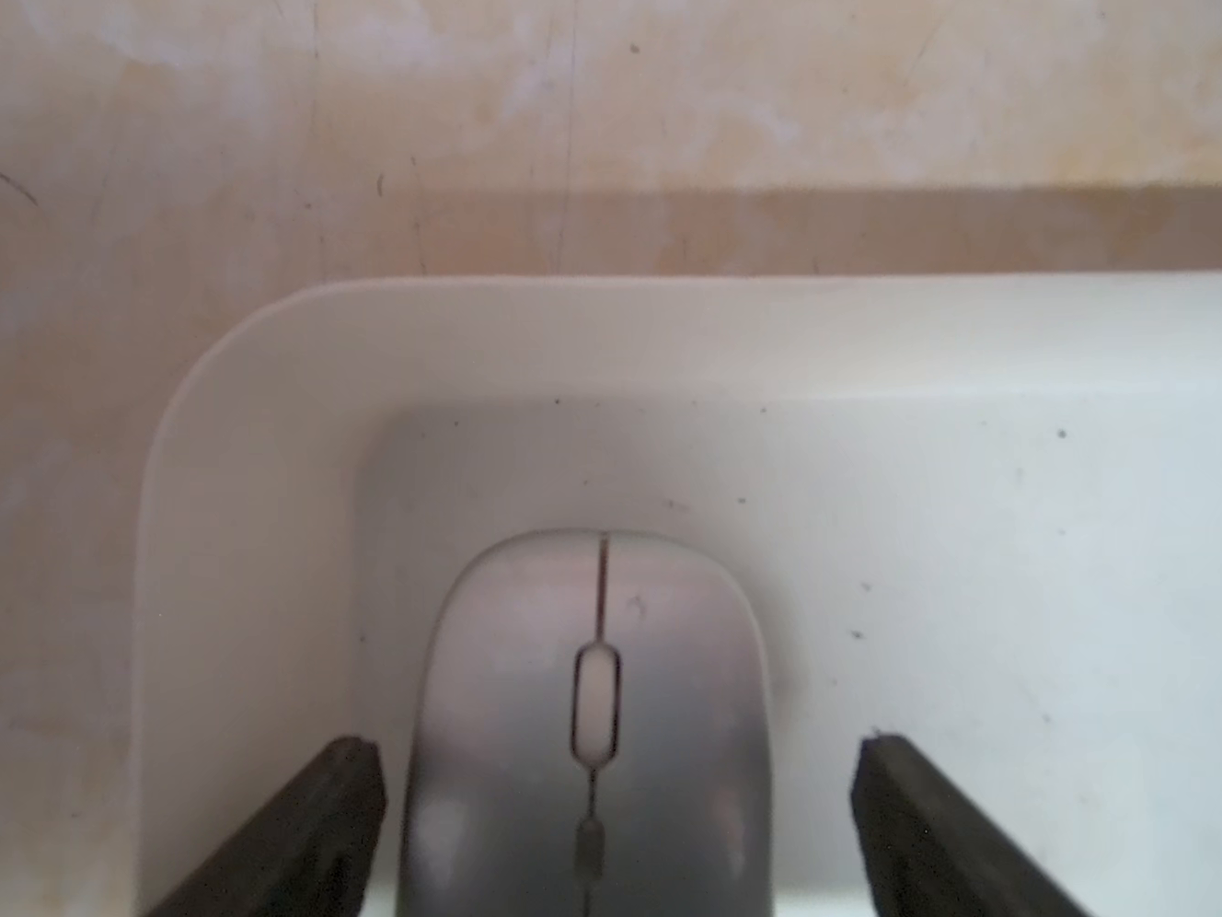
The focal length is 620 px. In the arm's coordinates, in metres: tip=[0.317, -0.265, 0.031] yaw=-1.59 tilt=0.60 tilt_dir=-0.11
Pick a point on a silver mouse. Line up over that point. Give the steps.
Silver mouse: pixel (581, 608)
Spot straight below the gripper: (609, 774)
Error right in the image: about -0.004 m
Error up in the image: about 0.024 m
Image right, in the arm's axes = (cos(yaw), sin(yaw)) = (cos(-1.59), sin(-1.59)) = (-0.019, -1.000)
Image up, in the arm's axes = (-sin(yaw), cos(yaw)) = (1.000, -0.019)
Move = error right * image right + error up * image up = -0.004 * (-0.019, -1.000) + 0.024 * (1.000, -0.019) = (0.024, 0.004) m
Goal = tip + move = (0.317, -0.265) + (0.024, 0.004) = (0.341, -0.261) m
Length of the move = sqrt(0.024^2 + 0.004^2) = 0.024 m
Lined up before moving (within 0.02 m)? 0.024 >= 0.02, so no
